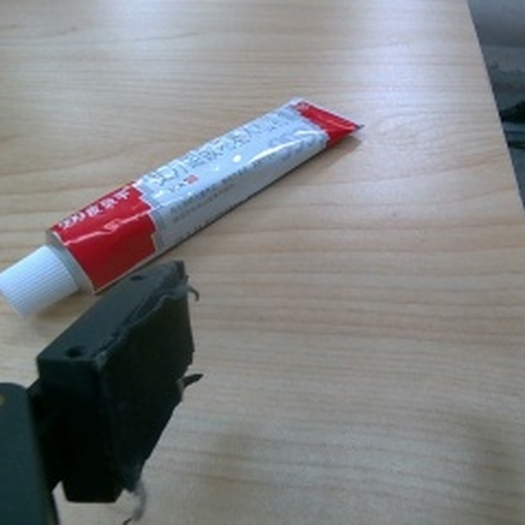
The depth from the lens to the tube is 15 centimetres.
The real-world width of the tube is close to 2 centimetres.
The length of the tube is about 13 centimetres.
